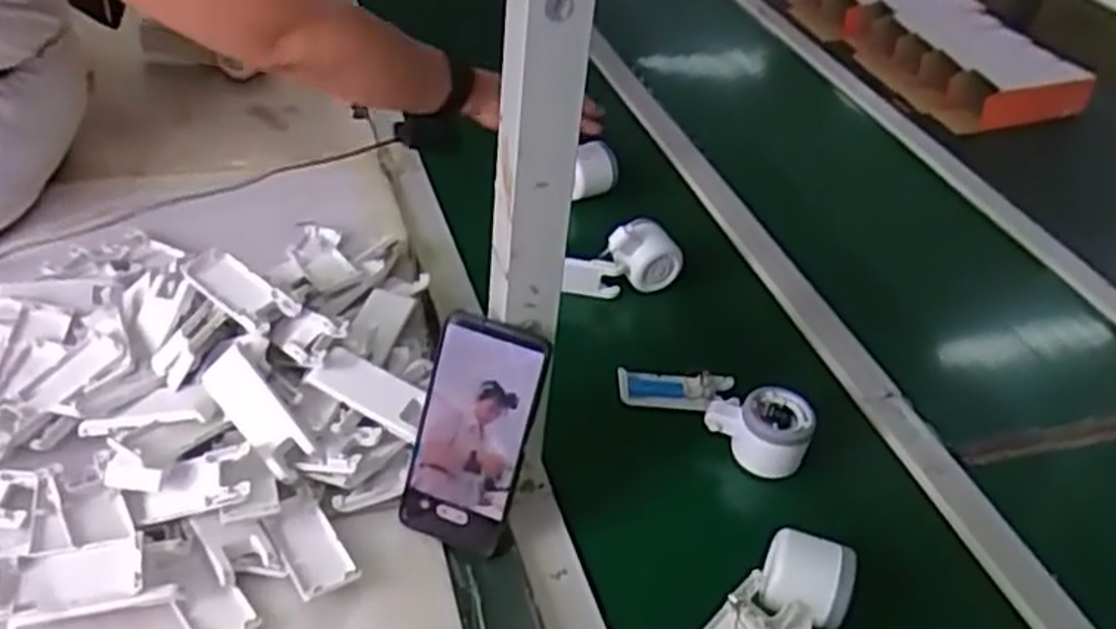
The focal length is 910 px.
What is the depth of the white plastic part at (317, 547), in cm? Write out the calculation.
Edge pixels: (282, 501), (334, 590)
Physical span across the view ~ 7.0 cm
Apparent span = sqrt((334 - 282)**2 + (590 - 501)**2) = 103 px
Distance from the camera = focal length * physical span / apparent span = 910 * 7.0 / 103 = 61.8 cm
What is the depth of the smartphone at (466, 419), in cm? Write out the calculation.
Edge pixels: (501, 323), (446, 544)
Physical span across the view ~ 16.0 cm
Apparent span = sqrt((501 - 446)**2 + (544 - 323)**2) = 228 px
Distance from the camera = focal length * physical span / apparent span = 910 * 16.0 / 228 = 63.9 cm
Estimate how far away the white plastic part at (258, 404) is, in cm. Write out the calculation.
Edge pixels: (208, 366), (298, 479)
Physical span across the view ~ 10.4 cm
Apparent span = sqrt((298 - 208)**2 + (479 - 366)**2) = 144 px
Distance from the camera = focal length * physical span / apparent span = 910 * 10.4 / 144 = 65.7 cm
